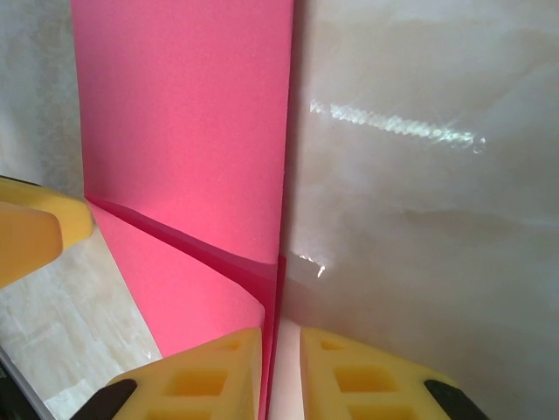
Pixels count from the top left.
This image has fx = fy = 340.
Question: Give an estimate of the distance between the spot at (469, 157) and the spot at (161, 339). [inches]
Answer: ~5.3 inches

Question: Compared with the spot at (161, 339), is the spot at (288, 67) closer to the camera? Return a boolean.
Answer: True

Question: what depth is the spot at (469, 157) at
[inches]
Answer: ~2.6 inches

